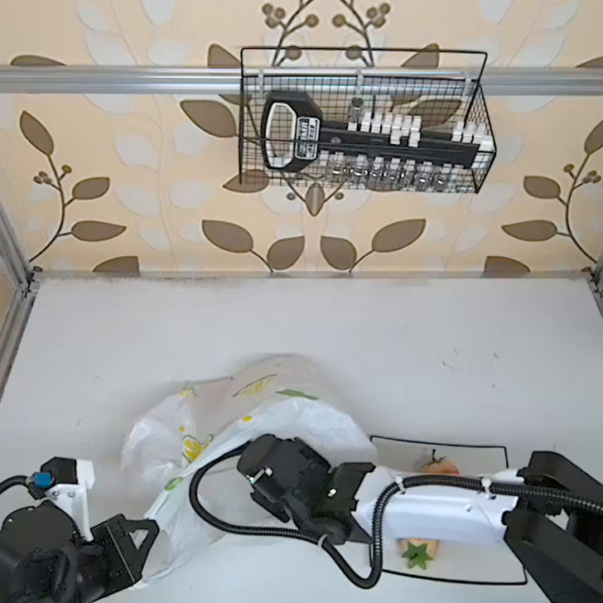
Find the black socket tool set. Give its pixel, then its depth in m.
(295, 137), 0.863 m
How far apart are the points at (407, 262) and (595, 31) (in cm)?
49.9
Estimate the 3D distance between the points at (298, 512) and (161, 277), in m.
0.696
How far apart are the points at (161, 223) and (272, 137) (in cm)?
36.8
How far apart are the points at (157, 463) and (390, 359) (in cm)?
48.9
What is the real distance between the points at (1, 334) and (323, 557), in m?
0.857
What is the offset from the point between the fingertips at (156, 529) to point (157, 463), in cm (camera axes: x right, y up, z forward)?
-1.9, 5.4, 10.3
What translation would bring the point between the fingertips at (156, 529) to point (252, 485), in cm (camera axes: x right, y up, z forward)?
10.8, 5.1, -0.3
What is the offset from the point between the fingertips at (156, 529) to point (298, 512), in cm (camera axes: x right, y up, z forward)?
16.0, 2.6, -2.3
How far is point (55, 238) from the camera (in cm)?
121.1
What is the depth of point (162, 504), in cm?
70.6
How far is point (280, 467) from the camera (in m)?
0.679
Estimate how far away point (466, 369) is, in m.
1.085
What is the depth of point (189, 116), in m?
1.004
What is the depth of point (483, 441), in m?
0.979
